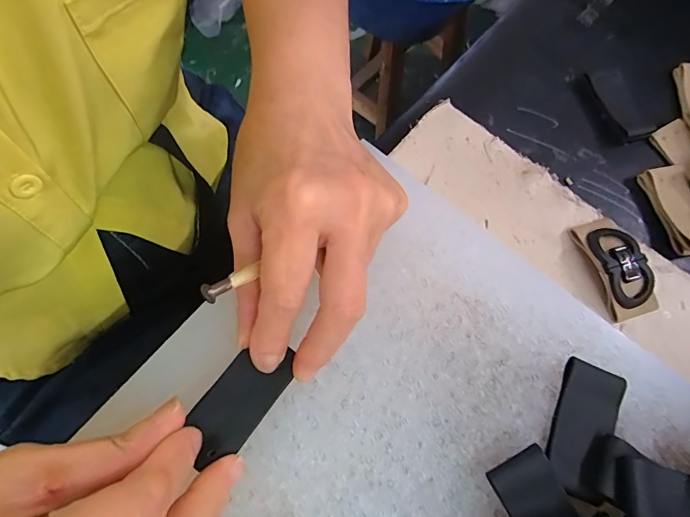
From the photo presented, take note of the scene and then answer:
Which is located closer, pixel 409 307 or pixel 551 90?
pixel 409 307

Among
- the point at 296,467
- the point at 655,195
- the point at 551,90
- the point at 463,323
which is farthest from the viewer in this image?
the point at 551,90

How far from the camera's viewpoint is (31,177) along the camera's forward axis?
18.6 centimetres

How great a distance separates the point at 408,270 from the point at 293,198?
8.8 cm

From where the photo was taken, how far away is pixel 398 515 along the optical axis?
0.177m

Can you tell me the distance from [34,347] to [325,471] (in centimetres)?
22.6

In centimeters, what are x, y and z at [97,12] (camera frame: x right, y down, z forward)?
(-10.8, -10.8, 17.8)

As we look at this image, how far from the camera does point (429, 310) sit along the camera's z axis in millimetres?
205

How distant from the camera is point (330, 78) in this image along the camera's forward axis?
0.195 metres

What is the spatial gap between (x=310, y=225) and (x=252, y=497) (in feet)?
0.398

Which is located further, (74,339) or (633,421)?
(74,339)

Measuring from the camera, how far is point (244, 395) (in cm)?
17.9

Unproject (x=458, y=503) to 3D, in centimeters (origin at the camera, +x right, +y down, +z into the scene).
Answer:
(5.0, 10.9, 18.0)

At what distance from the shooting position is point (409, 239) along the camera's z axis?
0.214 metres

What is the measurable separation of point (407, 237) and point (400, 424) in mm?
92

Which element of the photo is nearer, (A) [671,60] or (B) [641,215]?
(B) [641,215]

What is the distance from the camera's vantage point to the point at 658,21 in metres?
0.348

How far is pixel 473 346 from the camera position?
0.658 ft

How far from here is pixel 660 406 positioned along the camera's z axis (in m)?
0.200

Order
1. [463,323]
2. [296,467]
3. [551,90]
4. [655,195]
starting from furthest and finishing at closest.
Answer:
1. [551,90]
2. [655,195]
3. [463,323]
4. [296,467]

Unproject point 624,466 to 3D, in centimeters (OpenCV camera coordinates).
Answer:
(12.0, 8.9, 17.4)

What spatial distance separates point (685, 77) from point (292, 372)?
37.1cm

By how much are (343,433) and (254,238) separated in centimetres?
9.7
